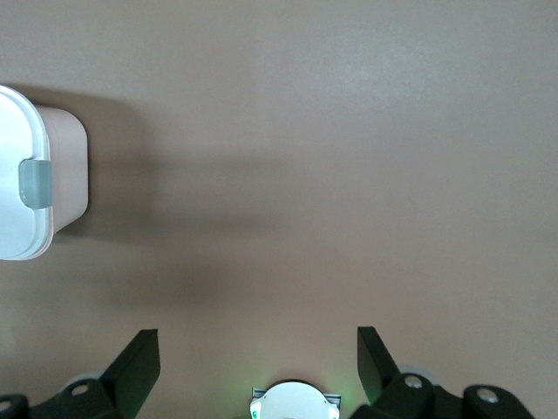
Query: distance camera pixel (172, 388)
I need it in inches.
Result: 28.6
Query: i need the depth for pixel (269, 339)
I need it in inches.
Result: 26.5
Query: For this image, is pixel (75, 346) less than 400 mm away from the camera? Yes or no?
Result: no
